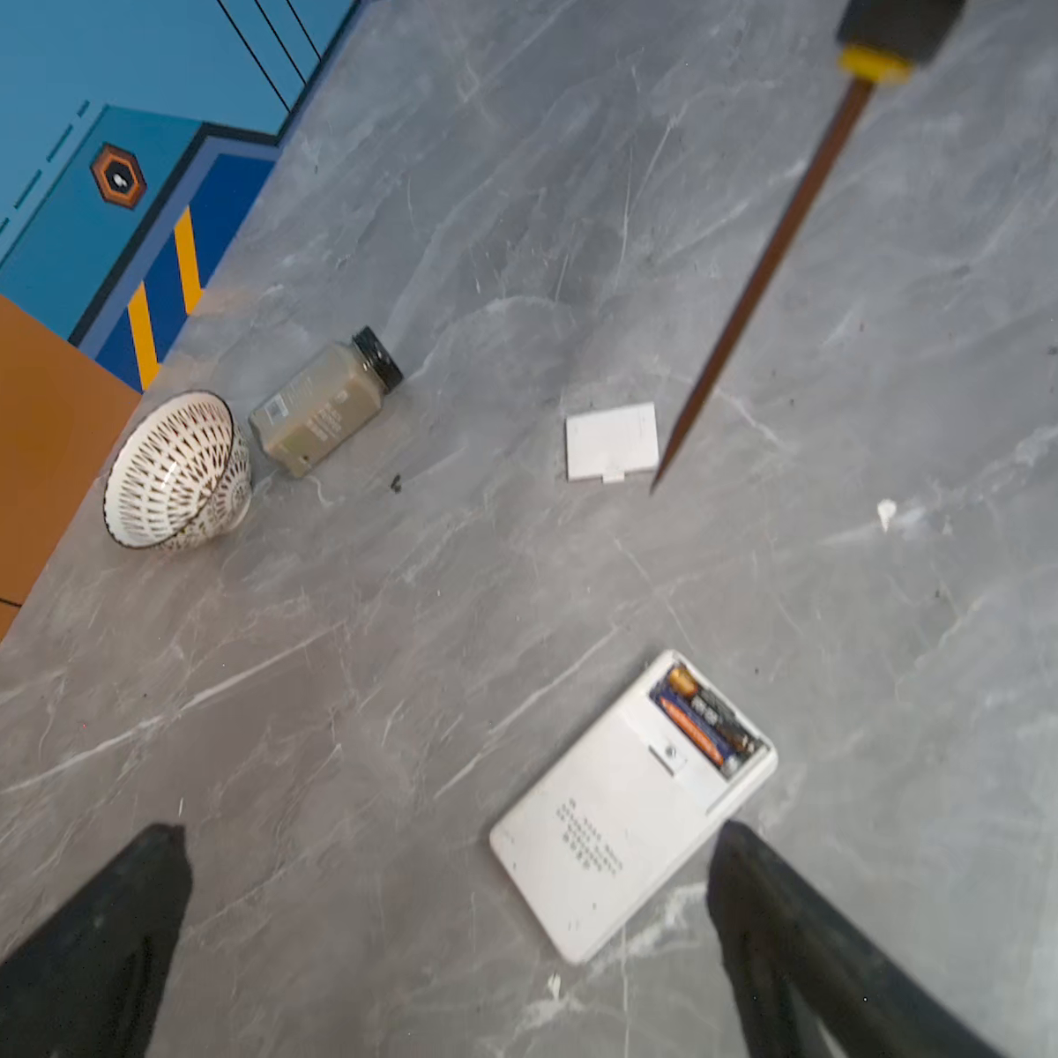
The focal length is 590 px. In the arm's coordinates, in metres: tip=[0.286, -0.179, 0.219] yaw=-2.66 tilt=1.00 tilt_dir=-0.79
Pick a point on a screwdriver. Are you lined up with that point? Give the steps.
Screwdriver: pixel (906, 46)
Spot straight below the gripper: (632, 846)
Error right in the picture: about 0.097 m
Error up in the picture: about 0.121 m
Picture right, in the arm's axes = (cos(yaw), sin(yaw)) = (cos(-2.66), sin(-2.66)) = (-0.886, -0.463)
Picture up, in the arm's axes = (-sin(yaw), cos(yaw)) = (0.463, -0.886)
Move = error right * picture right + error up * picture up = 0.097 * (-0.886, -0.463) + 0.121 * (0.463, -0.886) = (-0.030, -0.152) m
Goal = tip + move = (0.286, -0.179) + (-0.030, -0.152) = (0.256, -0.331) m
Distance to move = sqrt((-0.030)^2 + (-0.152)^2) = 0.155 m
Lined up (within 0.02 m)? 0.155 >= 0.02, so no
